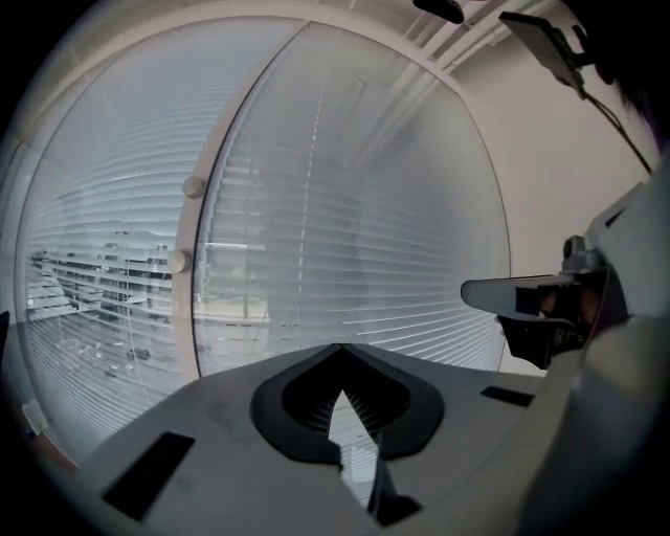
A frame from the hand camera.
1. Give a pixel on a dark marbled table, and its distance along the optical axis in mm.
Not found
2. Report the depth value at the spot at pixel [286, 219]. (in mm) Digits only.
233
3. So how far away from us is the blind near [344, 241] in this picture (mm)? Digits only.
263
